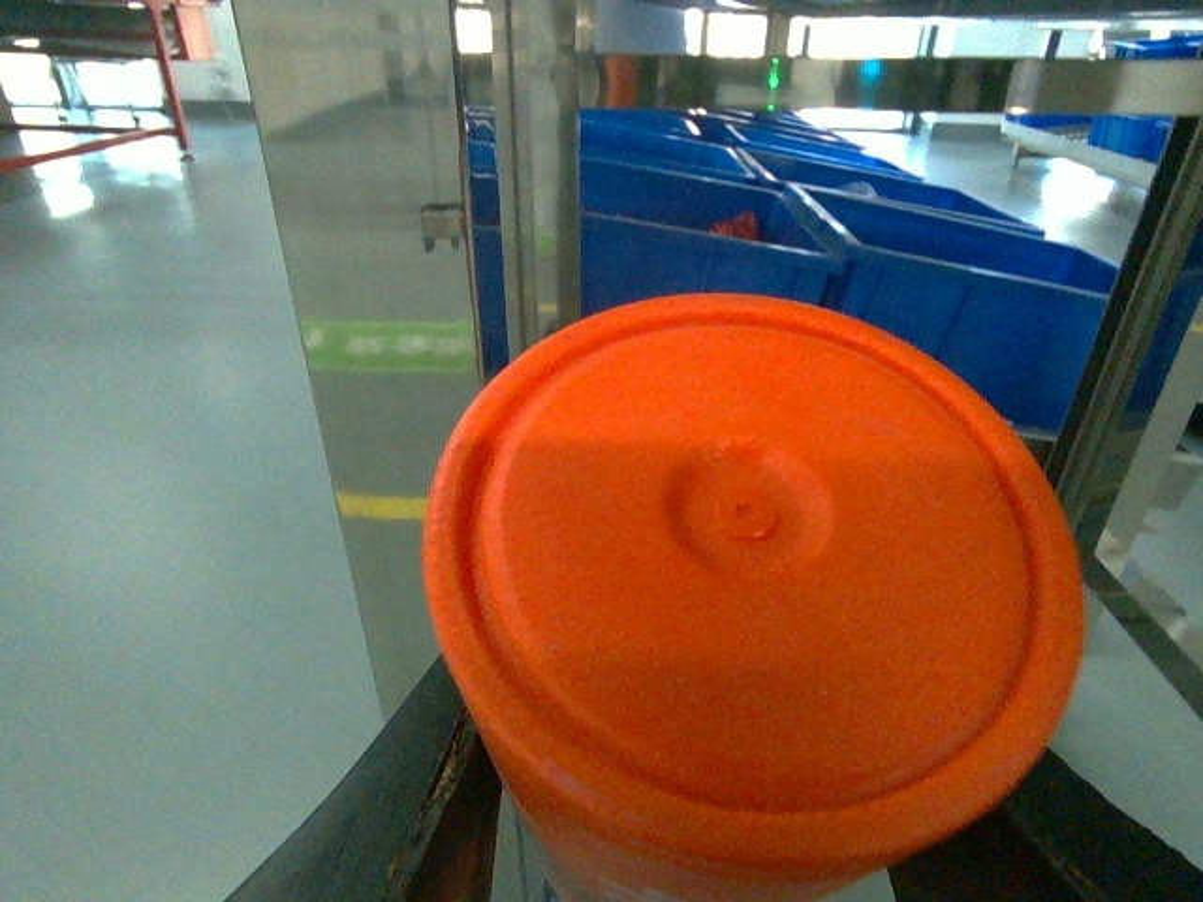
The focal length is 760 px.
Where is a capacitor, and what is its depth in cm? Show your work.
Pixel: (752, 585)
Edge pixels: (472, 716), (1031, 455)
Apparent span = sqrt((1031 - 472)^2 + (716 - 455)^2) = 617 px
Actual span ≈ 5.2 cm
Distance = focal length * actual span / apparent span = 760 * 5.2 / 617 = 6.4 cm
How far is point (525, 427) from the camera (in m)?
0.064
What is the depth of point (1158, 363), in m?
0.728
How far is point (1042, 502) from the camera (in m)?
0.063
